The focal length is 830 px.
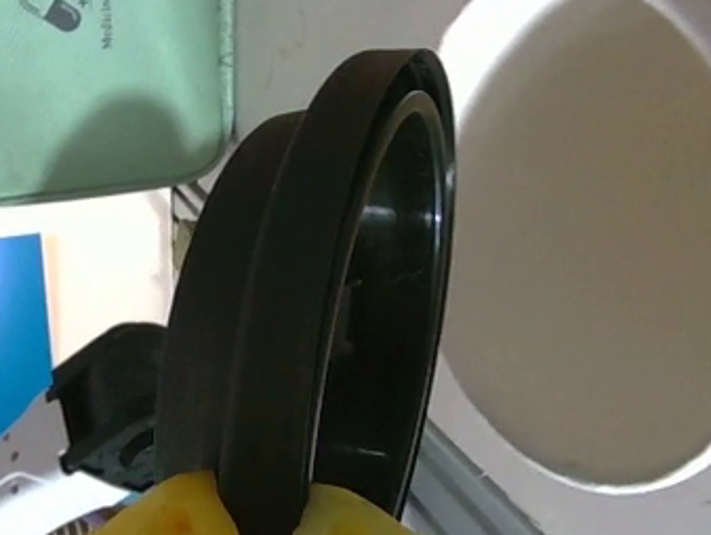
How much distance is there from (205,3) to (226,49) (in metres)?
0.036

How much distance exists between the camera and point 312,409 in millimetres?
87

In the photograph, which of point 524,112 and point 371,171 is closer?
point 371,171

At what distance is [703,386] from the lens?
0.123 meters

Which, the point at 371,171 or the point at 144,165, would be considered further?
the point at 144,165

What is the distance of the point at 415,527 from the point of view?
434 millimetres

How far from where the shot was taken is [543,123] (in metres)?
0.153

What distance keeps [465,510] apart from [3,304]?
51.0cm

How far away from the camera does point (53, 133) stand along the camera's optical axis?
523 millimetres

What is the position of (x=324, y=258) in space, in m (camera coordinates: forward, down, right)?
(0.093, -0.001, -0.004)

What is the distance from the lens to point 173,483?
0.291ft

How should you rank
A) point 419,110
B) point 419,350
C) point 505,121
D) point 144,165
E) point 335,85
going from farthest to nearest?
point 144,165 > point 419,350 > point 505,121 > point 419,110 > point 335,85

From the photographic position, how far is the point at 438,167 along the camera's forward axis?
16.3cm

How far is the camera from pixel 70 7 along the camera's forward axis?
0.496m

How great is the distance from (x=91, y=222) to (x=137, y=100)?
23.1 centimetres

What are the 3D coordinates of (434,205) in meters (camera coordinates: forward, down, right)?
(0.171, -0.013, 0.016)

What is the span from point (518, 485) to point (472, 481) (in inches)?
1.38

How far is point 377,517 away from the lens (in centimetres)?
8.5

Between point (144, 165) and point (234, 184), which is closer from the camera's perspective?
point (234, 184)

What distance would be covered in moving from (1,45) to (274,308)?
469mm

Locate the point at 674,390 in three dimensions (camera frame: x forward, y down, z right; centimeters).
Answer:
(12.8, 1.8, 4.6)

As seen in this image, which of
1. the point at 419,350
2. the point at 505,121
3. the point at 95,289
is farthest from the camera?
the point at 95,289

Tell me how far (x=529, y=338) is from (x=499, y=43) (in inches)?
2.18
